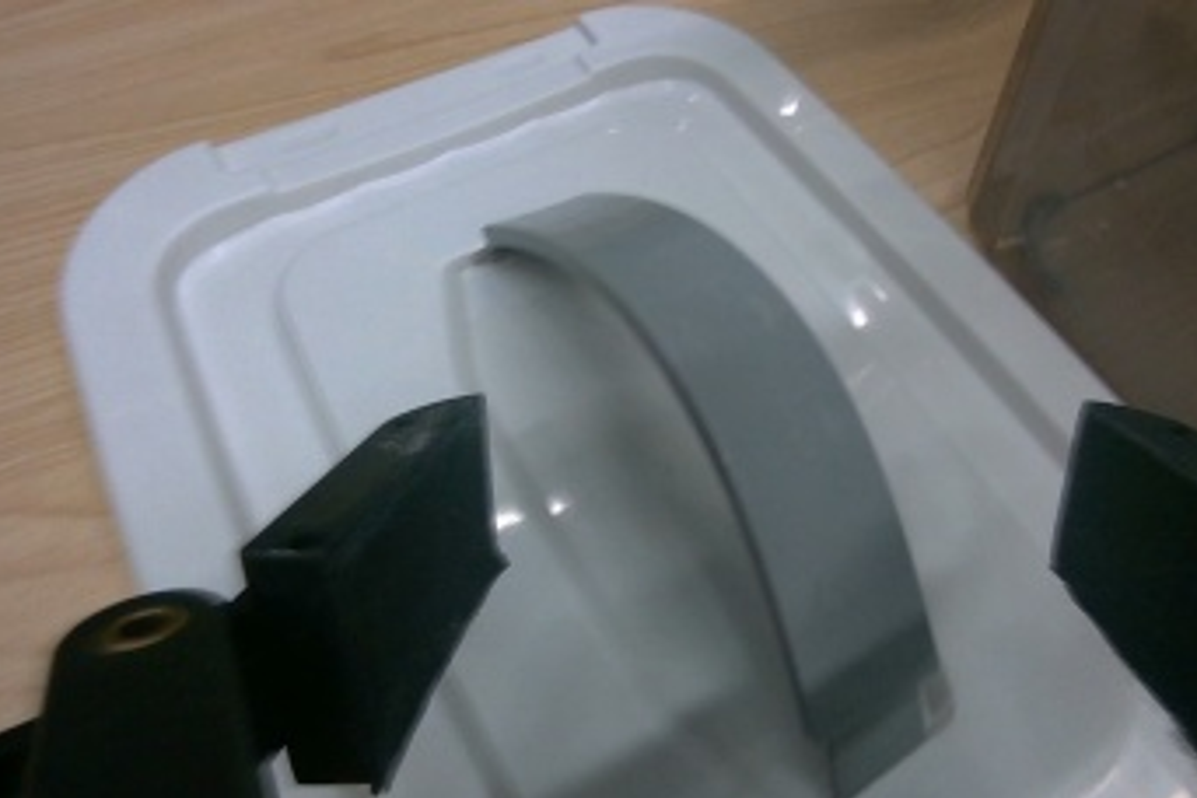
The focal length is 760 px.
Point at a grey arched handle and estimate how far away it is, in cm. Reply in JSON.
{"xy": [715, 320], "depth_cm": 11.1}
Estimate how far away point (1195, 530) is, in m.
0.074
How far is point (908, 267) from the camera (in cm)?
18.0
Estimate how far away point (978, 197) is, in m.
0.193
